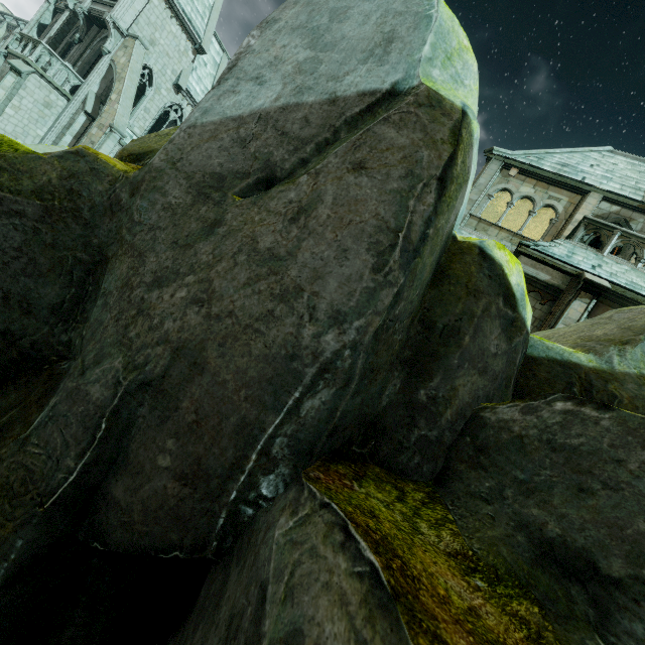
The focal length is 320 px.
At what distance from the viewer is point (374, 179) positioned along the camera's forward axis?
186 cm

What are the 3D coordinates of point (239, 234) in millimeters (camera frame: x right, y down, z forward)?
(-490, -520, 1902)

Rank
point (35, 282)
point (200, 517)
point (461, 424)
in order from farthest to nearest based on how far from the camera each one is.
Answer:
point (35, 282)
point (461, 424)
point (200, 517)

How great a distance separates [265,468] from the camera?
1.64 m

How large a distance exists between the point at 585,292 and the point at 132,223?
39.0 ft

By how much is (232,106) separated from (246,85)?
207 mm

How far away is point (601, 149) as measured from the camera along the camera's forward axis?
1778 centimetres

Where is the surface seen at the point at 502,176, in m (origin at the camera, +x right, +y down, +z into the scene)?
(8.57, -6.94, 15.37)

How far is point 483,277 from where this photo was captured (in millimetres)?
2268

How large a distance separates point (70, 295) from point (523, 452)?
2.99 metres

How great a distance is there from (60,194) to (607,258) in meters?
14.5

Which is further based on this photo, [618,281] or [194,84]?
[194,84]

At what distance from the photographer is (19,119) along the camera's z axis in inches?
789

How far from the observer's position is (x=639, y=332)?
2660 mm

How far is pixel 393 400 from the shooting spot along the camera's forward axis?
2016 mm

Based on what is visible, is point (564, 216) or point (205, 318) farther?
point (564, 216)

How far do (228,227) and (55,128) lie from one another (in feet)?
93.1

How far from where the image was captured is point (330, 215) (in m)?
1.82

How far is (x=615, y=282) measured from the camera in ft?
33.2

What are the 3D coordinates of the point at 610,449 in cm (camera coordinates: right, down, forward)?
(116, 51, 130)

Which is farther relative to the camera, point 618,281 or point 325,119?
point 618,281

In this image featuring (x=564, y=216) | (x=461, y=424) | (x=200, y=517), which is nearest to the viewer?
(x=200, y=517)

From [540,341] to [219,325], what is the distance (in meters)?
2.46
